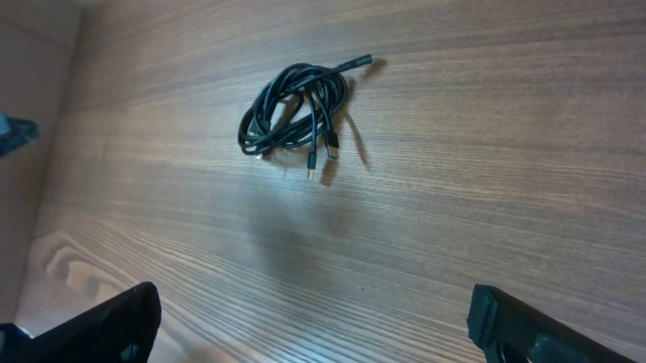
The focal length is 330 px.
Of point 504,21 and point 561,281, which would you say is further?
point 504,21

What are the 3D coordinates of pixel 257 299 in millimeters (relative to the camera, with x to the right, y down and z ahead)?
(-78, 151, 413)

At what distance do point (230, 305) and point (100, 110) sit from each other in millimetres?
545

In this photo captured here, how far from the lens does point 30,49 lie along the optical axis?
75.4 centimetres

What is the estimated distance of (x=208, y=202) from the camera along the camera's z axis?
1.596 feet

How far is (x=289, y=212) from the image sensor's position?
40.9 centimetres

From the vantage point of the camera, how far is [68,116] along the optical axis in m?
0.782

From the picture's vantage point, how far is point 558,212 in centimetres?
27.0

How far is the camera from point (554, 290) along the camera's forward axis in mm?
264

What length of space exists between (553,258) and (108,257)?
676 mm

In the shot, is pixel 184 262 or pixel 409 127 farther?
pixel 184 262

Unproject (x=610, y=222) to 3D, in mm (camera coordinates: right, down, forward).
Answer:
(227, 32, 253)

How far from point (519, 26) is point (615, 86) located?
0.096m

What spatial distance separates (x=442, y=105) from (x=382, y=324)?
23.1cm

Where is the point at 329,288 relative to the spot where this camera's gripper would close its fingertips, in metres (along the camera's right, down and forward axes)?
(0.011, 0.086, 0.271)

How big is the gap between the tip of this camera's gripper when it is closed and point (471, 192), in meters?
0.257

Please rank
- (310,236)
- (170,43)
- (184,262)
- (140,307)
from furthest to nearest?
(170,43) > (184,262) > (310,236) > (140,307)

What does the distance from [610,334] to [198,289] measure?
0.456 meters

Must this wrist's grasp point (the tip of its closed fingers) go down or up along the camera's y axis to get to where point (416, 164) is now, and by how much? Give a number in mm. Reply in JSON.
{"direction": "up", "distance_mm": 51}

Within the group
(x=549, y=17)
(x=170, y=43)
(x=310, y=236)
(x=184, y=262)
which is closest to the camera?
(x=549, y=17)

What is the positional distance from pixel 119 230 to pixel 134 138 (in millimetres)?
173

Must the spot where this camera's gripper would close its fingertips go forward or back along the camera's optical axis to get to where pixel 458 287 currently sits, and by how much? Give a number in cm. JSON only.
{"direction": "forward", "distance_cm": 20.5}

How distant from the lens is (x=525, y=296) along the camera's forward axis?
27.3 cm

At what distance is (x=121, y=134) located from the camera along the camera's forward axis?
64.1cm

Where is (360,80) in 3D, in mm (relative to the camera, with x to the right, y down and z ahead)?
(48, -119, 385)

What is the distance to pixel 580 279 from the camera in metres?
0.257
